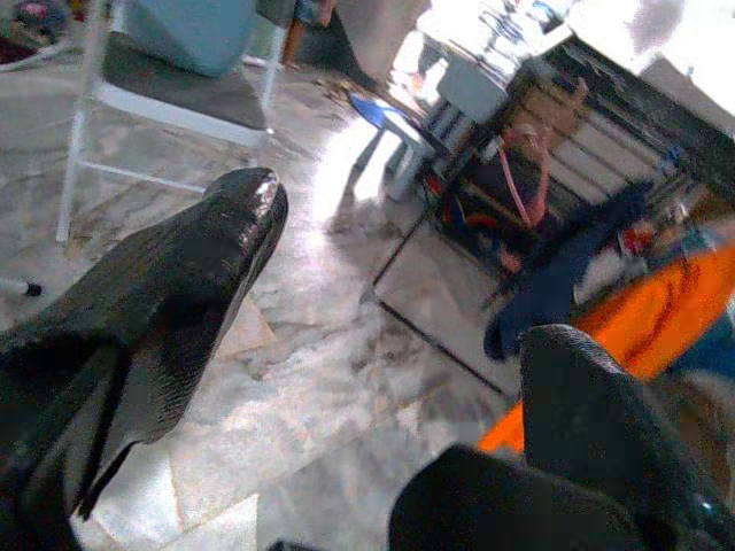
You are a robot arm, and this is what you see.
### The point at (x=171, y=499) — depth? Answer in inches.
Looks like 29.6 inches.

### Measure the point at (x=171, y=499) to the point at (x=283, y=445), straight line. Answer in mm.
Roughly 224 millimeters in a straight line.

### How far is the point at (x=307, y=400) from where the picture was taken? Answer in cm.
It's about 101.9 centimeters away.

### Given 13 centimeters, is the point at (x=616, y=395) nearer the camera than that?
Yes

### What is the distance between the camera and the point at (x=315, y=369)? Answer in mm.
1089 millimeters or so.

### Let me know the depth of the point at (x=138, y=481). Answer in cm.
The depth is 74.9 centimeters.

